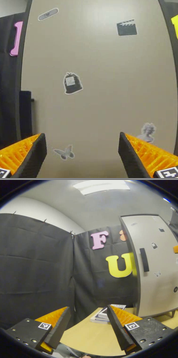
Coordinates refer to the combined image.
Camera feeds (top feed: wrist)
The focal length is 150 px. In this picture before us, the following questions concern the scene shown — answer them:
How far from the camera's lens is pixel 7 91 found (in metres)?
0.767

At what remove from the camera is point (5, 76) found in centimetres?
76.1

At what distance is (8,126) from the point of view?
0.769m

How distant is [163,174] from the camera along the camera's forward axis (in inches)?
2.88

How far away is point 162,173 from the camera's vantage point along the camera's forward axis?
7.6 cm

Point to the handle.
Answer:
[25,114]

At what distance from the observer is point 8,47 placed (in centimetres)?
74.0

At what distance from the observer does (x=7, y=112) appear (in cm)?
77.1
